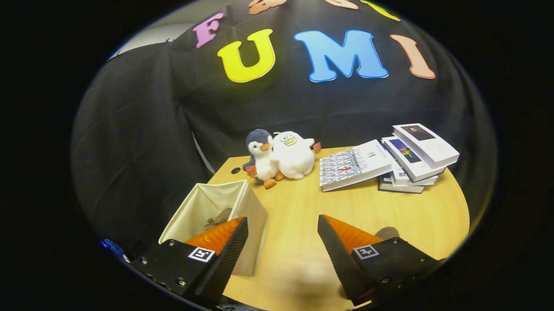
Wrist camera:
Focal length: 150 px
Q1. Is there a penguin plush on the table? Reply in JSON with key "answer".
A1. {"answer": "yes"}

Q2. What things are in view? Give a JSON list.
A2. ["wooden table", "penguin plush", "white plush toy", "books", "cream storage box", "black cloth", "colorful letters", "gripper fingers"]

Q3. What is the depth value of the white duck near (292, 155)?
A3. 512 millimetres

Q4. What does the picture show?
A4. A fisheye view from a gripper with orange-lined fingers shows a light wooden table holding plush toys, books and a cream box, in front of a black cloth with colorful letters.

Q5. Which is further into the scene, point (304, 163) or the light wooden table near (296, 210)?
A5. point (304, 163)

